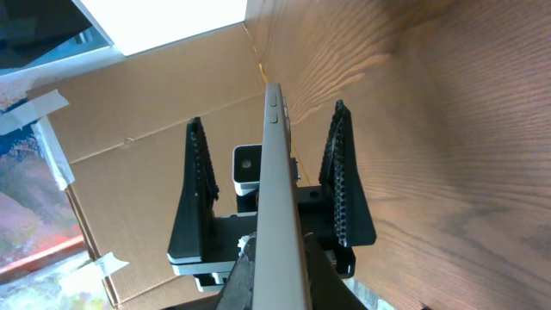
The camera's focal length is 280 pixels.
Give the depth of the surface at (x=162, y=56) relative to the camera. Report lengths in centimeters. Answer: 72.6 cm
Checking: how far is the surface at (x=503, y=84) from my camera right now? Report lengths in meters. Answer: 0.214 m
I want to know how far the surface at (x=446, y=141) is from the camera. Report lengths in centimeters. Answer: 28.7 cm
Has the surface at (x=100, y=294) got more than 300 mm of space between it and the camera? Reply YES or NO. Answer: YES
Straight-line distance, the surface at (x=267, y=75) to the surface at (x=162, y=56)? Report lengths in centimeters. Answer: 28.1 cm
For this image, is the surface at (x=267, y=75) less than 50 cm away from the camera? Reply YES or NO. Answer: NO
